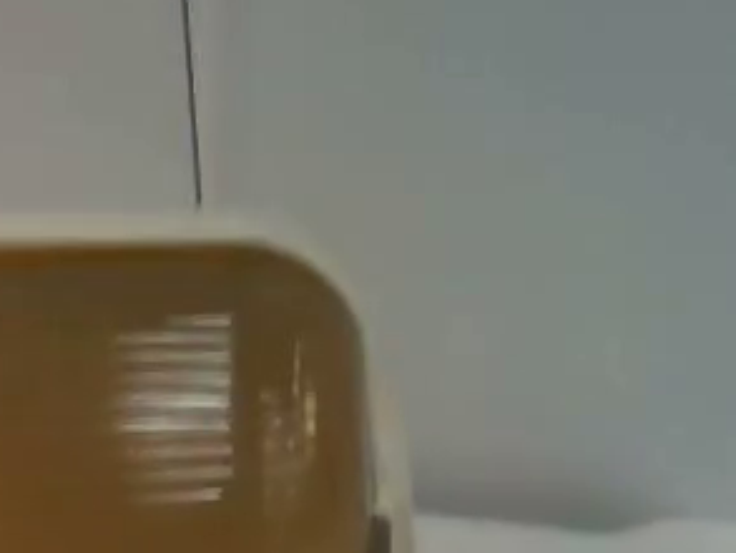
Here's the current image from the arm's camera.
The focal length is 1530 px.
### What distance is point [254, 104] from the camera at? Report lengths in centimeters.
about 84.8 cm

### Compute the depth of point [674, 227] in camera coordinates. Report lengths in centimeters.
about 81.8 cm

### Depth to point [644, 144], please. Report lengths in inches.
about 31.5 in

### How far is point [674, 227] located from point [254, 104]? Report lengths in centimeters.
about 23.8 cm

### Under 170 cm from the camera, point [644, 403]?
yes

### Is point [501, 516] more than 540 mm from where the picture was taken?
yes

